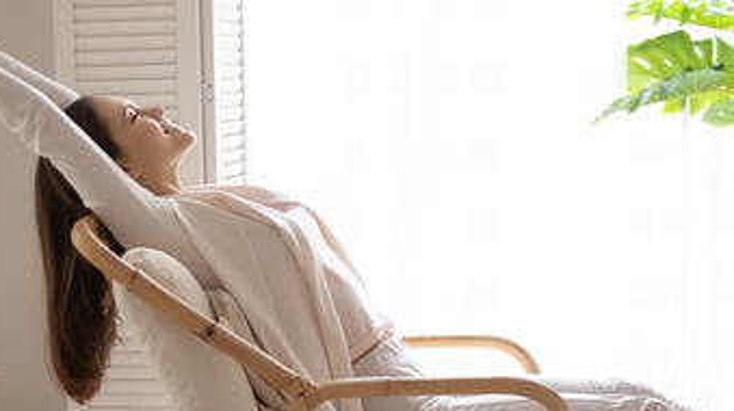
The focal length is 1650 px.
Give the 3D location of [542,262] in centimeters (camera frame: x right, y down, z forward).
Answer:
(63, 21, 594)

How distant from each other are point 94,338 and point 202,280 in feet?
0.87

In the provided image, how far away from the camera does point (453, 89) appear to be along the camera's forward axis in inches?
232

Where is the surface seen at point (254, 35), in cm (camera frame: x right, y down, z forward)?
(-39, -59, 584)

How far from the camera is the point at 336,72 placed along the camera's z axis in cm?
585

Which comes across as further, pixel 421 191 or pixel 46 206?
pixel 421 191

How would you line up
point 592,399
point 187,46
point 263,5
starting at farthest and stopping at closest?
point 263,5 > point 187,46 > point 592,399

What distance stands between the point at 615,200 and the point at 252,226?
9.38ft

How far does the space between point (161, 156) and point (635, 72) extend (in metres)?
2.66

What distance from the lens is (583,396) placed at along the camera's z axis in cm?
329

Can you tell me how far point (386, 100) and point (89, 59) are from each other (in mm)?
1899

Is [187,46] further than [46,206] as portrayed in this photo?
Yes

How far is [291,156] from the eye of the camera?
231 inches

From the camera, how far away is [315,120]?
5872 mm

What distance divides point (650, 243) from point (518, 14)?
0.96 meters

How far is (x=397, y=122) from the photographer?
586 centimetres

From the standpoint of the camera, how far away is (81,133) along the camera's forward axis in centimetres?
319

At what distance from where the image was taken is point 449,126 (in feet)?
19.2

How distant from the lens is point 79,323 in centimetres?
335

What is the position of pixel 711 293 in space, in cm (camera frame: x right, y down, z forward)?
(126, 32, 598)

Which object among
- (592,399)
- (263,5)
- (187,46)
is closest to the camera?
(592,399)

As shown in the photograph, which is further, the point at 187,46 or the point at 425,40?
the point at 425,40

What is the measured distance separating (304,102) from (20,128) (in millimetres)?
2738
